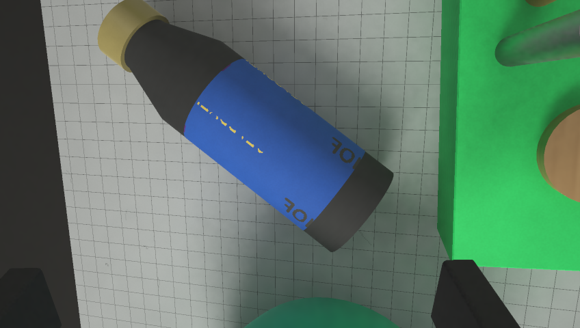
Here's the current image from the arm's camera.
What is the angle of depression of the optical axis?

73°

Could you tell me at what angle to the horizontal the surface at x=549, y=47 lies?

90°

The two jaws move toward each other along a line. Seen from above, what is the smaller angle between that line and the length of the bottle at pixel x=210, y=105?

37°

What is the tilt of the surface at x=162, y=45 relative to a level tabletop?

34°

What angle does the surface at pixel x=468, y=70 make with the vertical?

90°

